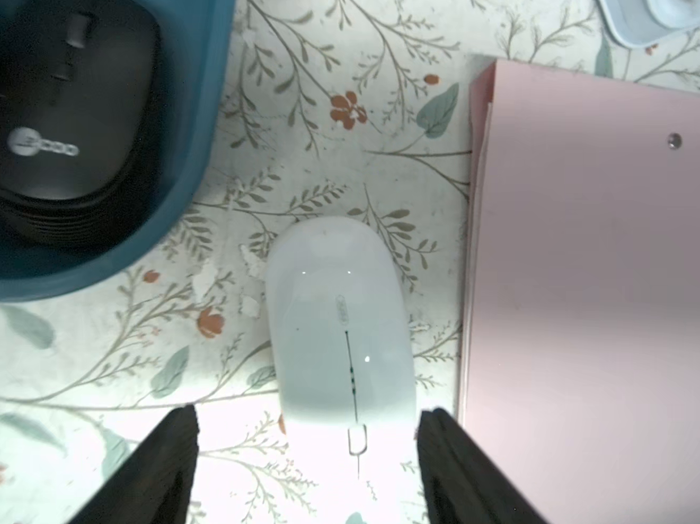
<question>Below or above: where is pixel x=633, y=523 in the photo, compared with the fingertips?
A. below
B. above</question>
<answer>A</answer>
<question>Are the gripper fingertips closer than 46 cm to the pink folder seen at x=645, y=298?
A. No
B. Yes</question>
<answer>B</answer>
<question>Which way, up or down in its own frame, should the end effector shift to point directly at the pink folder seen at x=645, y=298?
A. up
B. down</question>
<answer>B</answer>
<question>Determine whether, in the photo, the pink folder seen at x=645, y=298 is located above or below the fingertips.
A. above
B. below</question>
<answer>A</answer>
